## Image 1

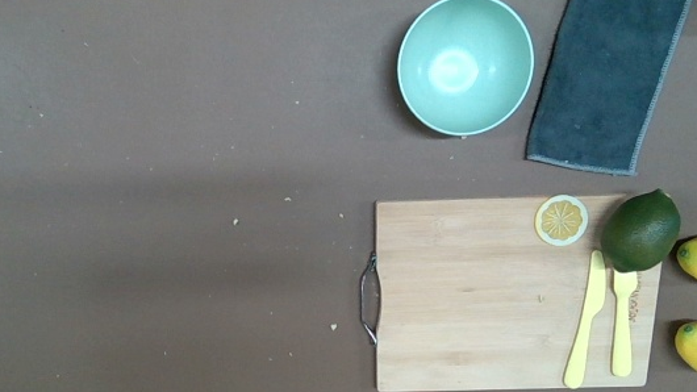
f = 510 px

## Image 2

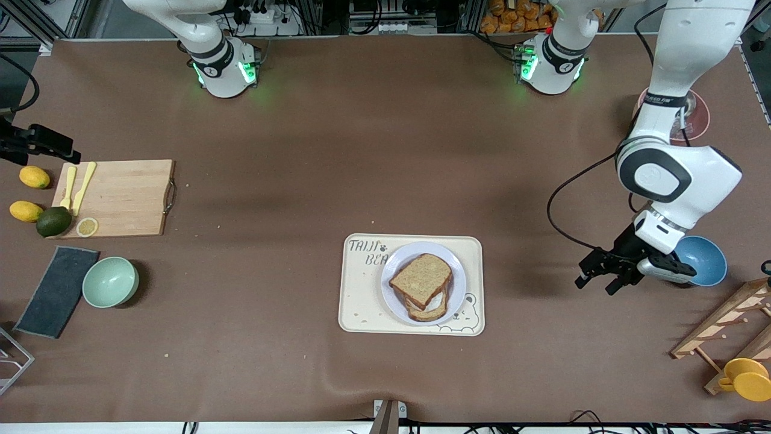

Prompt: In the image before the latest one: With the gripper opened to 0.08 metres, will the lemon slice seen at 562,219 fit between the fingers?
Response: Yes

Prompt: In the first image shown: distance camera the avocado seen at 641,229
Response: Roughly 0.511 metres

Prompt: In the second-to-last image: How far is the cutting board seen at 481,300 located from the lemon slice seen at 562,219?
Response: Roughly 0.127 metres

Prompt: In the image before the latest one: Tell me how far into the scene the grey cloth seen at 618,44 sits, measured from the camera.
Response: Roughly 0.532 metres

